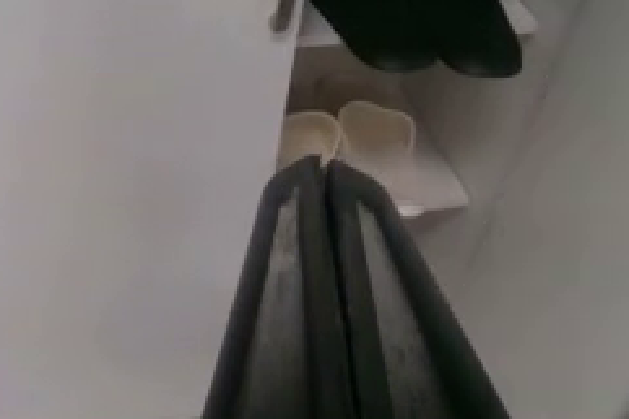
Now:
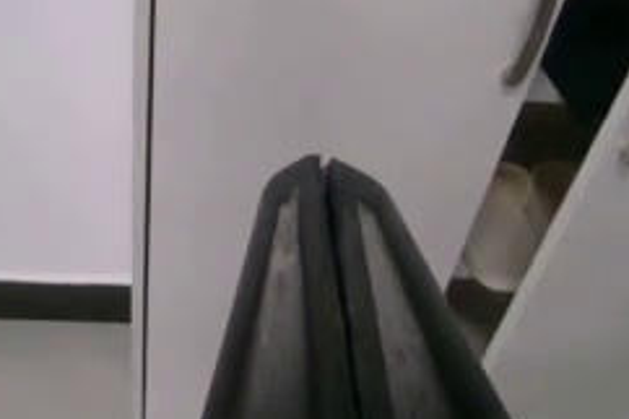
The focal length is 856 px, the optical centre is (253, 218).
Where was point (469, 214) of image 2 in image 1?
[270, 165]
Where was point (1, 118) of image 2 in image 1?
out of view
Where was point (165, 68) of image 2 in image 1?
out of view
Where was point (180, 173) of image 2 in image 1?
out of view
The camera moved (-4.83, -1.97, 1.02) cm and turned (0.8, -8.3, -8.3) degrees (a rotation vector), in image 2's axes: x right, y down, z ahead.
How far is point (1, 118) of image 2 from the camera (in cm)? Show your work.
In image 1: out of view, so can't triangulate
Depth ≈ 88.9 cm
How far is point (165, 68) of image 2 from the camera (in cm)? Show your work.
In image 1: out of view, so can't triangulate
Depth ≈ 50.5 cm
